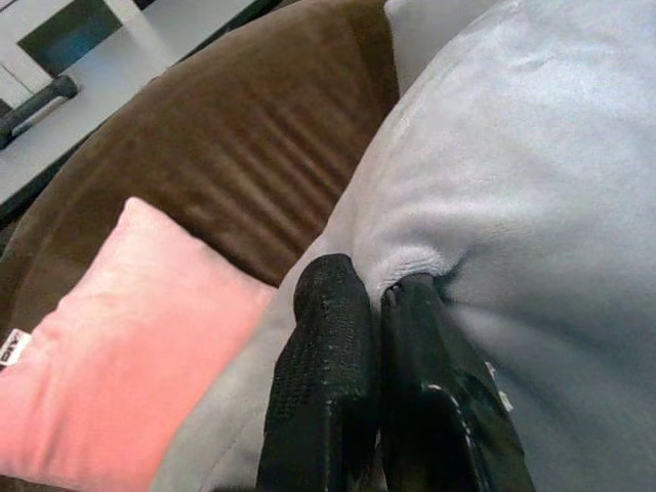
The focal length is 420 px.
the surface at (464, 319) distance from lens: 0.089 m
est. distance the surface at (150, 386) to the surface at (309, 182): 0.324 m
camera range to the surface at (150, 386): 0.356 m
the surface at (309, 182) range from camera: 0.574 m
the surface at (473, 196) distance from lens: 0.089 m
